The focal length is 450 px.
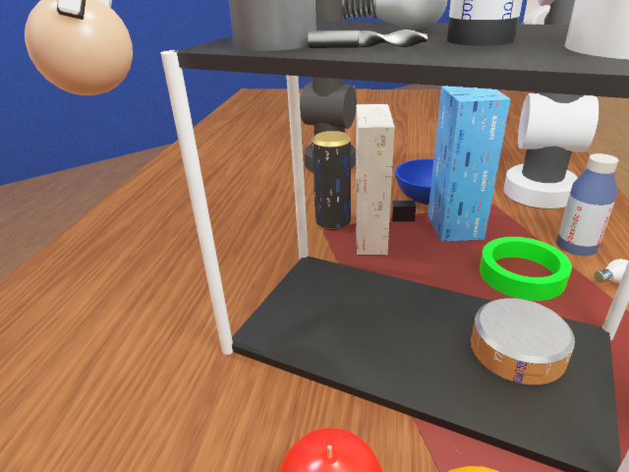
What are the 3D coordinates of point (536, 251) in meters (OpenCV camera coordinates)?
(0.279, 0.019, 0.569)

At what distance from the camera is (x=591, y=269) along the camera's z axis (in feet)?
1.831

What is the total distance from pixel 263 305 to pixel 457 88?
1.176ft

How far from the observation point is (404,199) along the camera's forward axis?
739 mm

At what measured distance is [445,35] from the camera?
0.327m

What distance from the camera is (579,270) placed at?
1.829ft

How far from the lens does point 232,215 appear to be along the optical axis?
0.714 metres

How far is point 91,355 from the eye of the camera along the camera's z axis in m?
0.469

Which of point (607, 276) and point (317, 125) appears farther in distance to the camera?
point (317, 125)

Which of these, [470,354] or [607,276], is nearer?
[470,354]

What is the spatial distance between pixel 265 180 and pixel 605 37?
632 mm

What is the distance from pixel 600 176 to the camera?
1.763 feet

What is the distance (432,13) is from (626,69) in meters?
0.149

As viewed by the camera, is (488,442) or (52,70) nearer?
(52,70)

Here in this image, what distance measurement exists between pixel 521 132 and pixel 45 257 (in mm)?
721

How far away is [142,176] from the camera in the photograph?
2.826ft

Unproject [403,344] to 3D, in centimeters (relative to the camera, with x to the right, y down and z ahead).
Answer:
(8.8, 10.8, 44.9)

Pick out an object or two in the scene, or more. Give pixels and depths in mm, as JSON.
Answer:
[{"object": "ball", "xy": [79, 47], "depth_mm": 307}, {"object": "bottle", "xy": [589, 206], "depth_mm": 550}]
